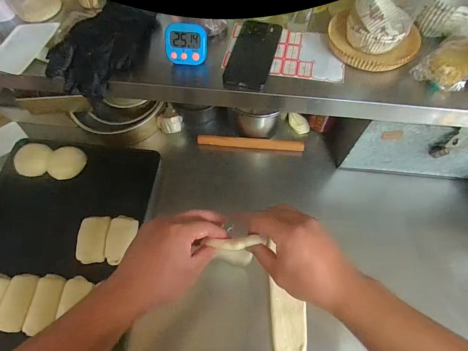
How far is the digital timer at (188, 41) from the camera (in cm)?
47.4
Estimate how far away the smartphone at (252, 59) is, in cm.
49.6
